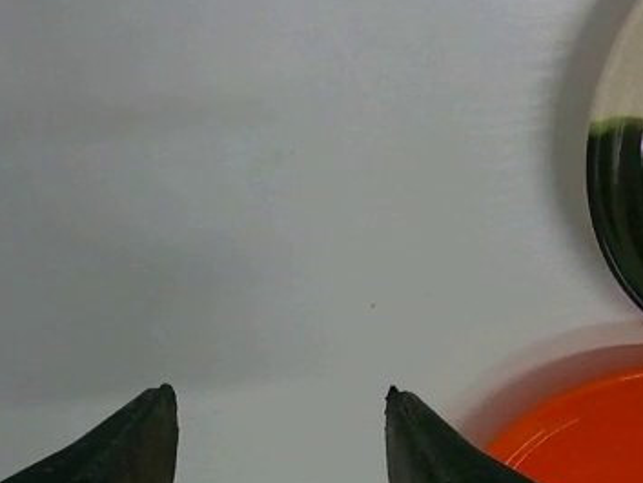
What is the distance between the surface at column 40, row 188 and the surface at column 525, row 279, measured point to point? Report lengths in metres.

0.164 metres

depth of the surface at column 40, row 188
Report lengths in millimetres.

237 millimetres

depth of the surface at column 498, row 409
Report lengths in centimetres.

26.0 centimetres

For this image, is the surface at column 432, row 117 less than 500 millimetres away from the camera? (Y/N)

Y

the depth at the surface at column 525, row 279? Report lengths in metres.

0.241 metres

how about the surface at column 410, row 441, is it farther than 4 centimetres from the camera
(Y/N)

Y

